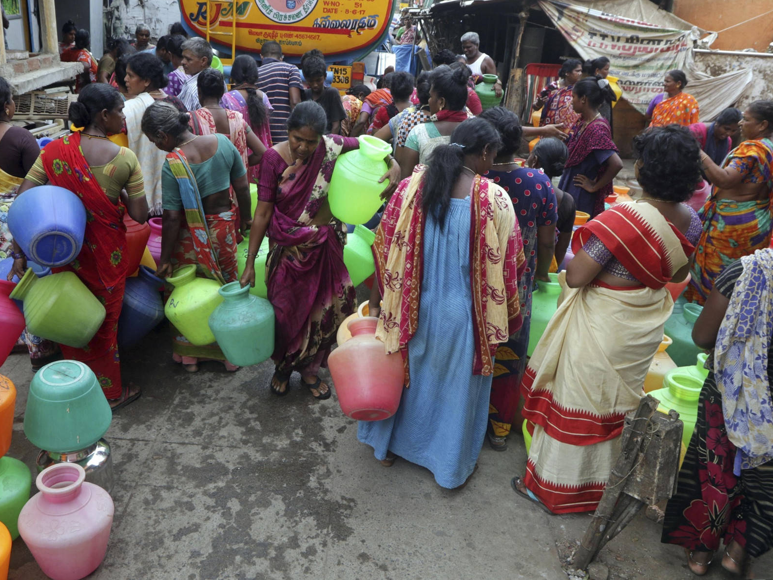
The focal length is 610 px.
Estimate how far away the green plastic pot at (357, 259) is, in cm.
391.4
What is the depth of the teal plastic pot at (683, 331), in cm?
355.9
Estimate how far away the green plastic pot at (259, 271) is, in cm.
375.0
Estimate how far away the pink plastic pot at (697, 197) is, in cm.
536.3
